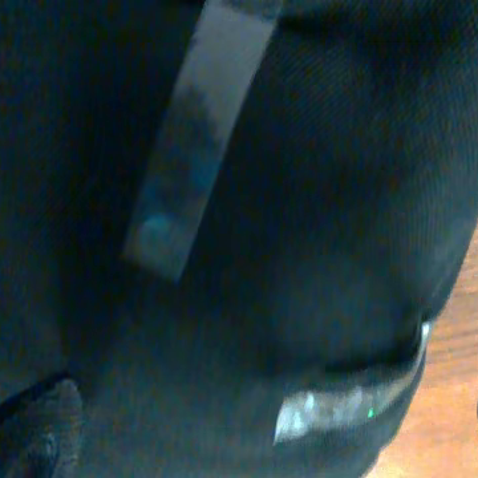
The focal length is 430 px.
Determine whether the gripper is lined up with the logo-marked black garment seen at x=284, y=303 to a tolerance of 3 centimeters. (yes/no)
yes

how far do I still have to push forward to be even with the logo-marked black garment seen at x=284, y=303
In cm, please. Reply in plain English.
1.3 centimeters from the fingertips.

